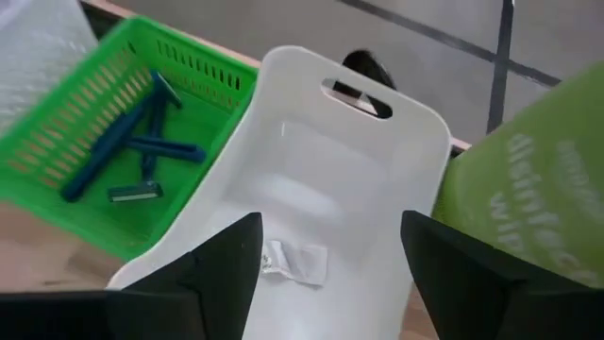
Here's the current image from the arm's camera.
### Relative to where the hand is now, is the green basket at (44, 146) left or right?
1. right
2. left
2

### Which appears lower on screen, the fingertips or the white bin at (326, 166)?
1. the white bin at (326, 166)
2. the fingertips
2

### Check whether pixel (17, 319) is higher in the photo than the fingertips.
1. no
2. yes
1

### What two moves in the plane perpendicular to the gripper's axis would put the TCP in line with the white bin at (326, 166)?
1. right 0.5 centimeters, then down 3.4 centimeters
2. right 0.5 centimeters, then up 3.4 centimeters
1

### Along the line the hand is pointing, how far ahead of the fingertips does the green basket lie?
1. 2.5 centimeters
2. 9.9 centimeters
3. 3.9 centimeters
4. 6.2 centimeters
2

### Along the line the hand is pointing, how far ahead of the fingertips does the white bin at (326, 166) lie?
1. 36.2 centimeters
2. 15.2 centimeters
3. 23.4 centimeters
2

